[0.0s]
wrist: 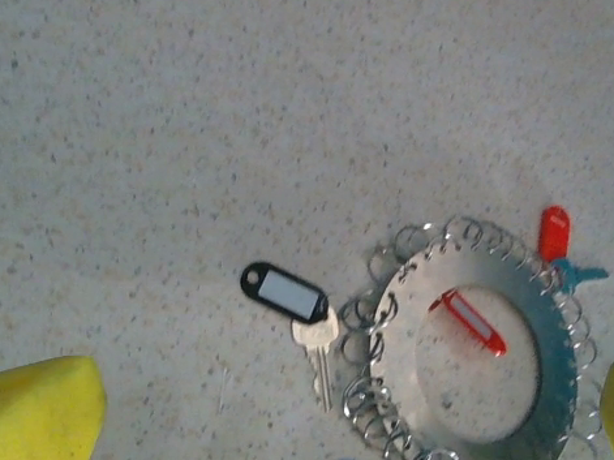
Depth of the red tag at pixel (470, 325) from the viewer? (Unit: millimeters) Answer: 287 mm
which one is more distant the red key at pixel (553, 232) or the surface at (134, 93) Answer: the red key at pixel (553, 232)
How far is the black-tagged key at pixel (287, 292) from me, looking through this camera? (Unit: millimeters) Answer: 271 mm
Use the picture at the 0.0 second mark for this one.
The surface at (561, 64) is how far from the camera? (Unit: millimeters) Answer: 394 mm
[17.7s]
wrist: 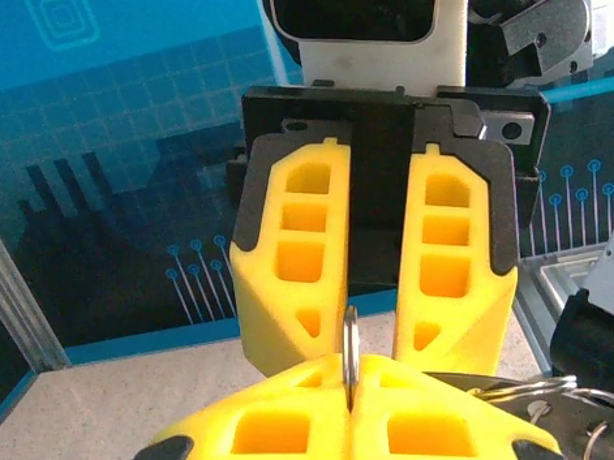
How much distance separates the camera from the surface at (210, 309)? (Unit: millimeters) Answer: 816 mm
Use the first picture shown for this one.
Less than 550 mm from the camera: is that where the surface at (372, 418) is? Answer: yes
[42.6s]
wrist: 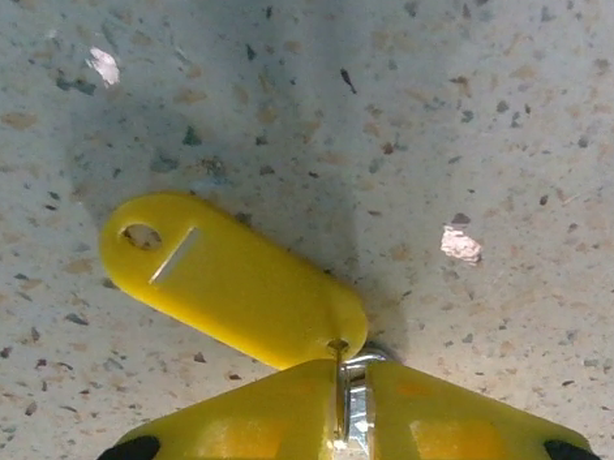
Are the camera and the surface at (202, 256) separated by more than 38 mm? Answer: yes
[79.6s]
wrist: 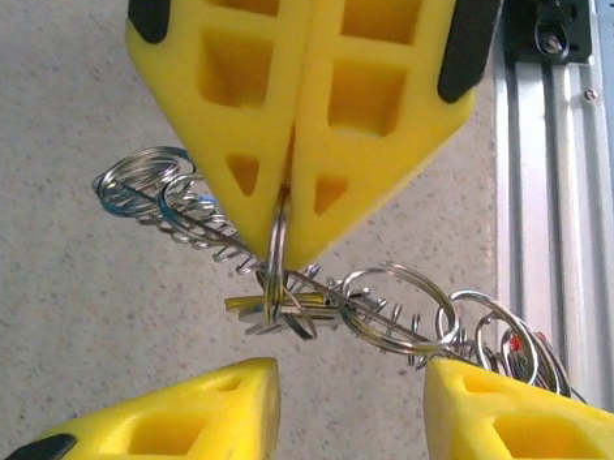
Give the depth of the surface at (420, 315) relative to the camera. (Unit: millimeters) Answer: 351 mm
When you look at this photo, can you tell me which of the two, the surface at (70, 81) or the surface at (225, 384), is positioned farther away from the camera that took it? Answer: the surface at (70, 81)
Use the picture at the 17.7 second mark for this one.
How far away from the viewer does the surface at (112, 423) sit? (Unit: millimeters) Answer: 669 mm
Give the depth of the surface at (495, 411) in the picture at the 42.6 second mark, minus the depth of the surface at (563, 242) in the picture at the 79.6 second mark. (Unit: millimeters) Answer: -288 mm
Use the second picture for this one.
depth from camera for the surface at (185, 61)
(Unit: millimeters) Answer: 640 mm
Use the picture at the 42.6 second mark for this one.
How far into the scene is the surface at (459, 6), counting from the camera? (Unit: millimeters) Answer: 63 mm
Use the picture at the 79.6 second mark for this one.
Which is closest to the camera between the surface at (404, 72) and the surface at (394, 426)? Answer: the surface at (404, 72)
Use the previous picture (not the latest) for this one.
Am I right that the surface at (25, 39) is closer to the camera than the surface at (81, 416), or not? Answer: yes
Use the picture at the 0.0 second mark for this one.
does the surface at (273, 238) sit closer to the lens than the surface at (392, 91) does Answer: yes
